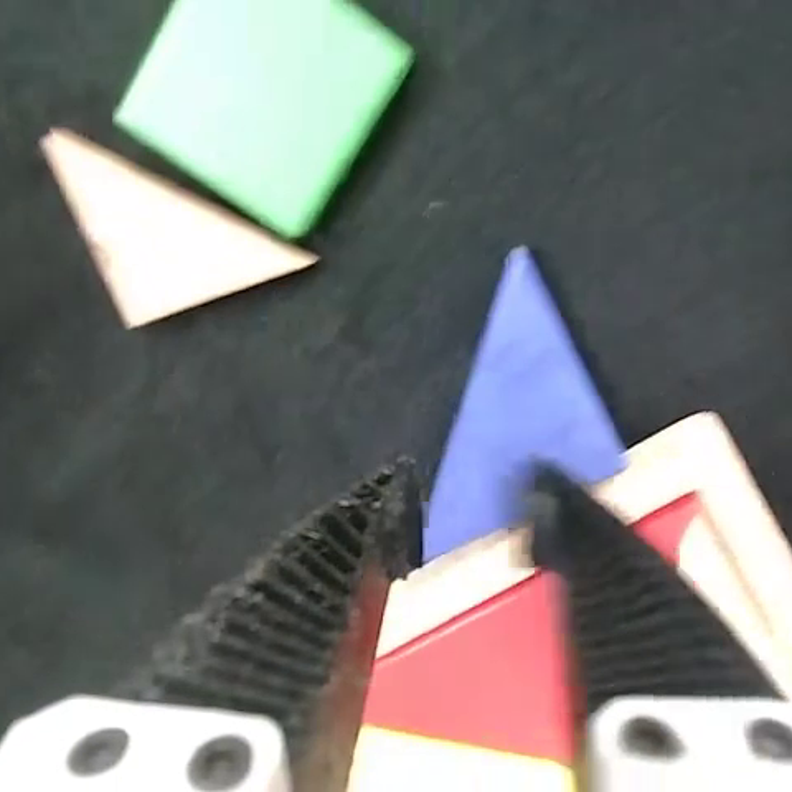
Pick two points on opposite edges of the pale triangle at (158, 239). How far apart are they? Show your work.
Physical size: about 2.7 cm
Edge pixels: (121, 315), (184, 189)
Size in pixels = sqrt((184 - 121)^2 + (315 - 189)^2) = 141 px
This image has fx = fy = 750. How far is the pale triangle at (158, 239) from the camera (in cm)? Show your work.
Distance from the camera = focal length * physical size / size in pixels = 750 * 2.7 / 141 = 14.4 cm
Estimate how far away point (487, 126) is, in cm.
13.2
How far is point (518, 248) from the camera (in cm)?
13.9
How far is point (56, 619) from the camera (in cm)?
16.6
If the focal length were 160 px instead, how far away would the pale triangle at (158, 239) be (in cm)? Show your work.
Distance from the camera = focal length * physical size / size in pixels = 160 * 2.7 / 141 = 3.1 cm
